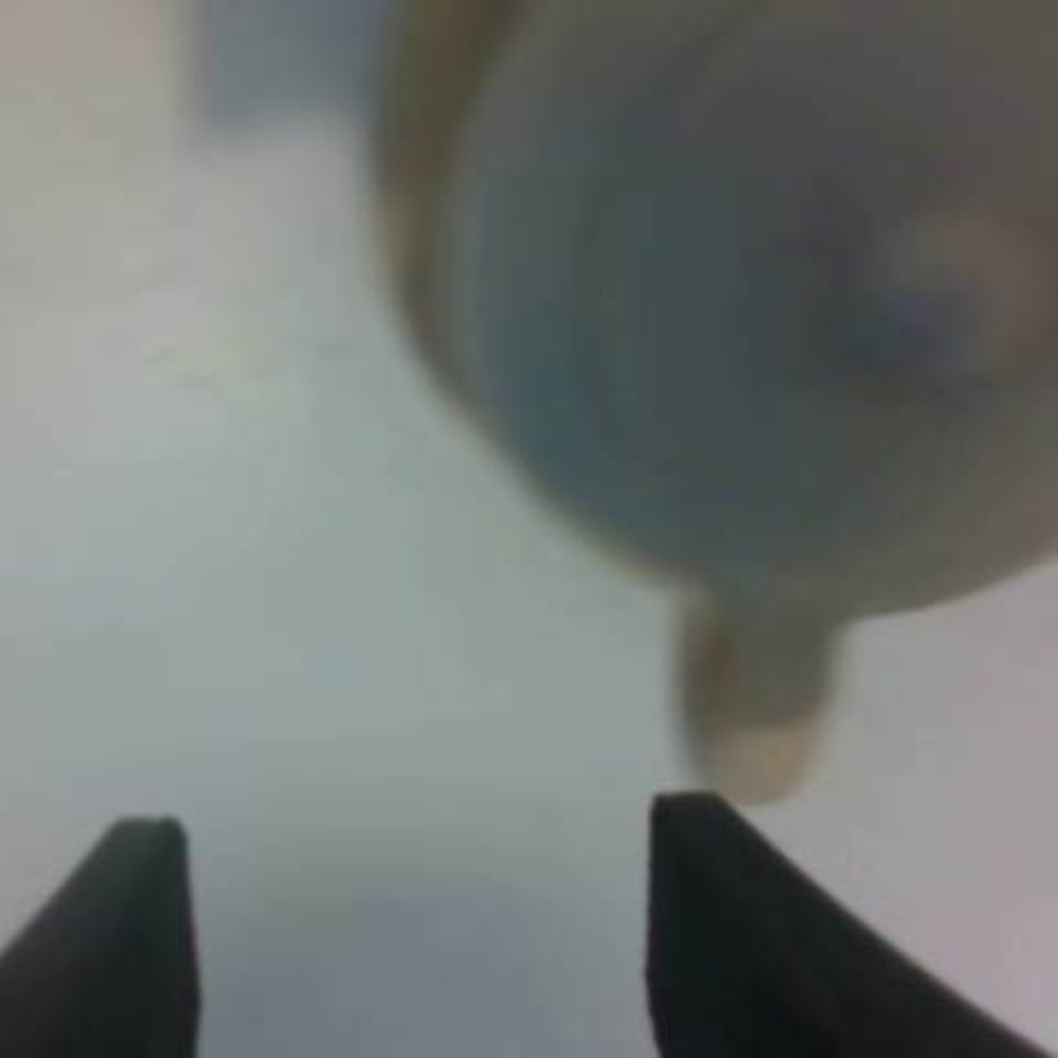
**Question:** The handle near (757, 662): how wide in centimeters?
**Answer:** approximately 2cm

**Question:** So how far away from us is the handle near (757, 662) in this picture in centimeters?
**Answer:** approximately 21cm

